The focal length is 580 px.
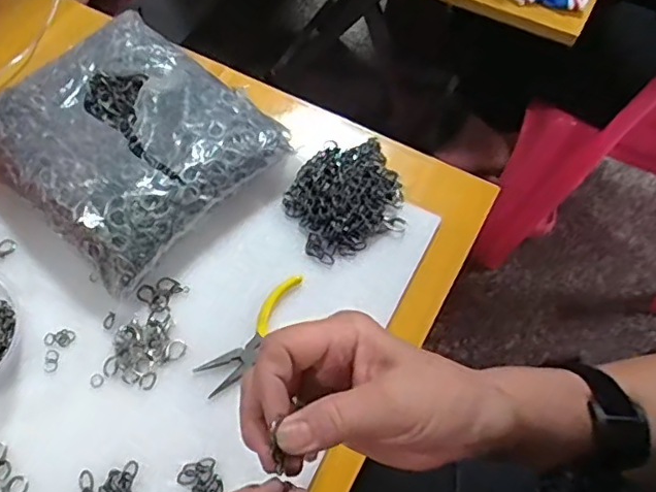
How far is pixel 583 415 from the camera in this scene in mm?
348

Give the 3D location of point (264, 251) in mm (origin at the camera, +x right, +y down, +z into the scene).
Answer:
(-58, 5, 518)

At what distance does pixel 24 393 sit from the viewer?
41.9 centimetres

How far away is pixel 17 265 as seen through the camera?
1.545 feet

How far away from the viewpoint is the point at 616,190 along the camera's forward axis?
48.21 inches

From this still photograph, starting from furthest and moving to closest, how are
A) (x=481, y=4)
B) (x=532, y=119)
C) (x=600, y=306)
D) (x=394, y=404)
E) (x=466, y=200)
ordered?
(x=600, y=306), (x=532, y=119), (x=481, y=4), (x=466, y=200), (x=394, y=404)

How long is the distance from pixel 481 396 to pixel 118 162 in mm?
348

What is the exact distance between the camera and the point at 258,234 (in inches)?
20.74

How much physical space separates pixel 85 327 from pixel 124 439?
3.96 inches

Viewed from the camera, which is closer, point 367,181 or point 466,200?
point 367,181

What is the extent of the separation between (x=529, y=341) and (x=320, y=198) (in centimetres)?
64.8

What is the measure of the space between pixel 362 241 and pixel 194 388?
19.8cm

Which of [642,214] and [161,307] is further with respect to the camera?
[642,214]

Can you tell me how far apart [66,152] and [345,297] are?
11.05 inches

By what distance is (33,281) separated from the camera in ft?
1.53

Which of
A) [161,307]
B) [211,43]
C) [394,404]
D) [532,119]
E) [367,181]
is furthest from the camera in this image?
[211,43]

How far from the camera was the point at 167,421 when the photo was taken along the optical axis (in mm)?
429

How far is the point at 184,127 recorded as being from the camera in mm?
504

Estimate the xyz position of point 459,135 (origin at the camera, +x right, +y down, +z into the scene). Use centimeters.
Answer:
(23.1, -20.0, 111.5)

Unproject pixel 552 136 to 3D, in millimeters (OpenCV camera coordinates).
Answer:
(315, -157, 909)

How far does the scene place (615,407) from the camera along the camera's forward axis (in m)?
0.36

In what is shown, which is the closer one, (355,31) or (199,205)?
(199,205)

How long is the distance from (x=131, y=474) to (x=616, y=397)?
1.046 ft
